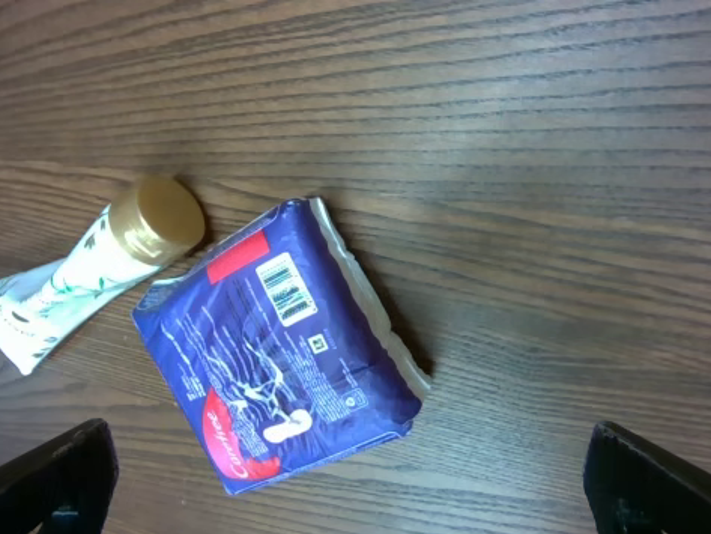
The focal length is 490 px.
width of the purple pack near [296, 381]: 12.4 centimetres
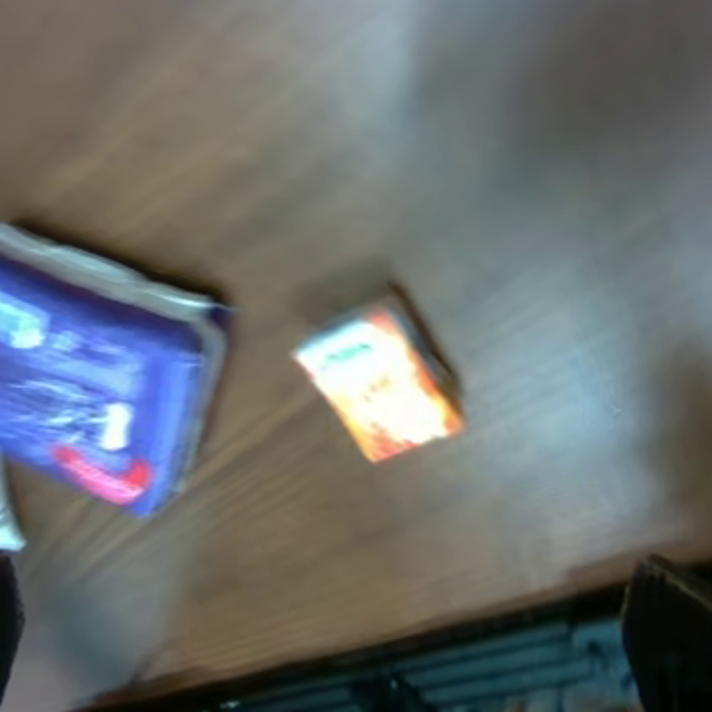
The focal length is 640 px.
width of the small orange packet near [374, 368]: 5.3 centimetres
